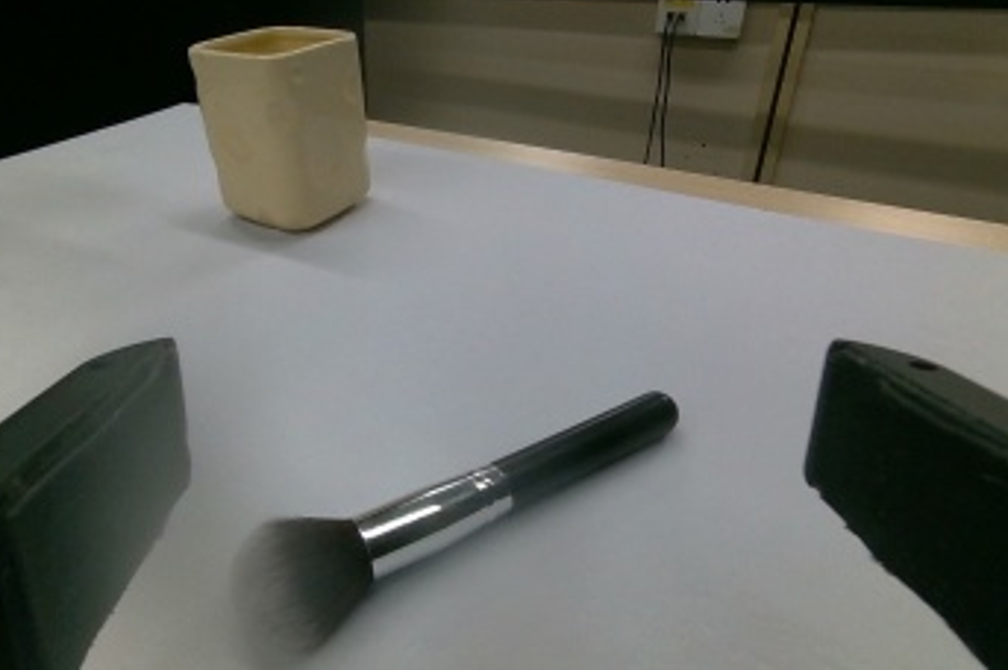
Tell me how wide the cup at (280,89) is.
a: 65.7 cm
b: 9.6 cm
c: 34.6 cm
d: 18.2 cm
b
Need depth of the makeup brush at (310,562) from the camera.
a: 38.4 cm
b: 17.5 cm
b
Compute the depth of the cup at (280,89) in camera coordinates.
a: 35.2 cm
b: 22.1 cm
a
